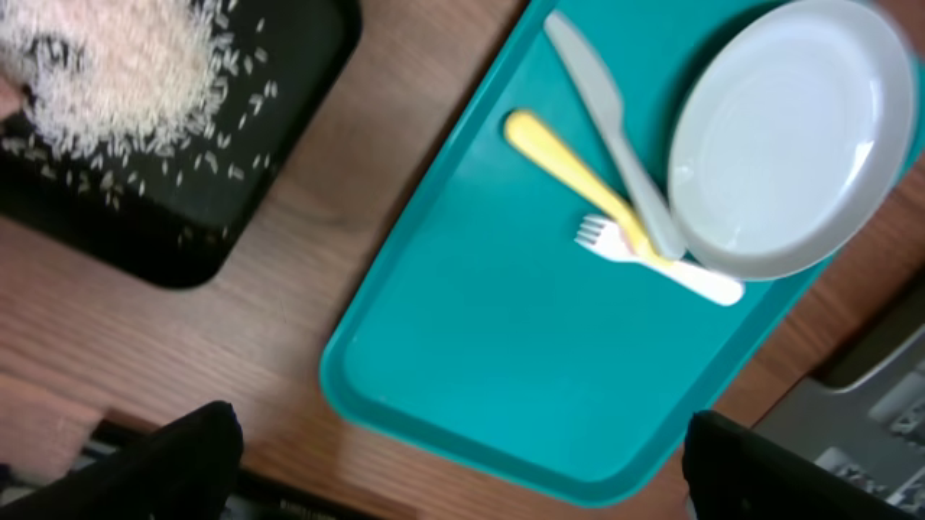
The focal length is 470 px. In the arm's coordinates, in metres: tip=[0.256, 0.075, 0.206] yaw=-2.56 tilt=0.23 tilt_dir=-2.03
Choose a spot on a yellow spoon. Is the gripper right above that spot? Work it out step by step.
Yellow spoon: pixel (531, 137)
Where the gripper would land: (396, 199)
Error right in the picture ≈ 0.082 m
Error up in the picture ≈ 0.039 m
Picture right, in the arm's axes = (cos(yaw), sin(yaw)) = (cos(-2.56), sin(-2.56)) = (-0.836, -0.549)
Picture up, in the arm's axes = (-sin(yaw), cos(yaw)) = (0.549, -0.836)
Move = error right * picture right + error up * picture up = 0.082 * (-0.836, -0.549) + 0.039 * (0.549, -0.836) = (-0.047, -0.078) m
Target = tip + move = (0.256, 0.075) + (-0.047, -0.078) = (0.209, -0.003) m
Length of the move = sqrt((-0.047)^2 + (-0.078)^2) = 0.091 m
Lined up (within 0.02 m)? 0.091 >= 0.02, so no
